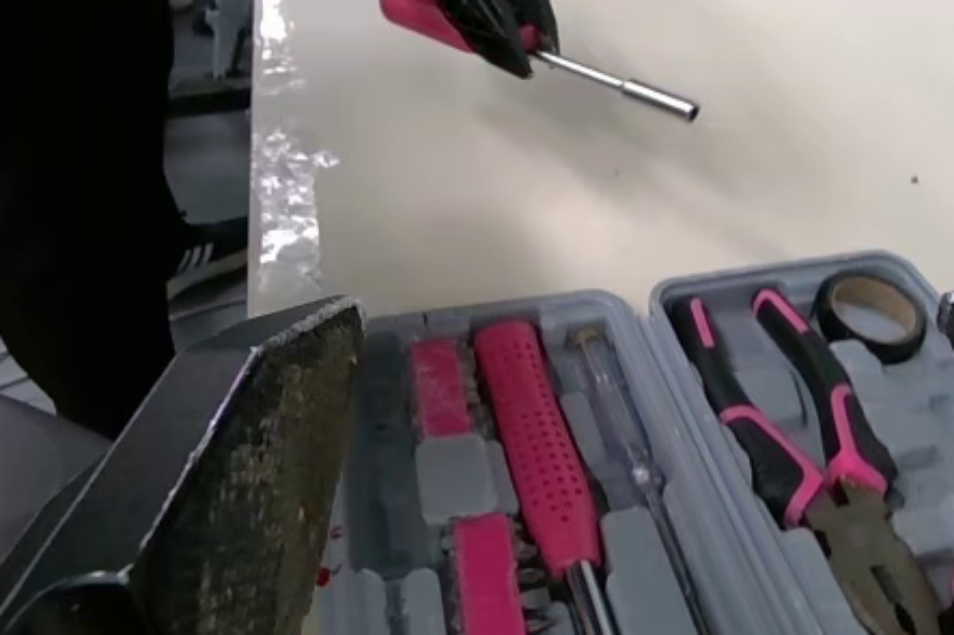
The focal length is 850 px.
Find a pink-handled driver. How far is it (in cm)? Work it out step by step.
Position in the image: (530, 444)
Endpoints: (536, 546), (598, 528)
Apparent size = sqrt((598 - 536)**2 + (546 - 528)**2) = 65 px
True size ~ 1.9 cm
Depth = focal length * true size / apparent size = 850 * 1.9 / 65 = 24.8 cm
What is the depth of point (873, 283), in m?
0.35
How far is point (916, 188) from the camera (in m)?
0.44
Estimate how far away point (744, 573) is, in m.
0.24
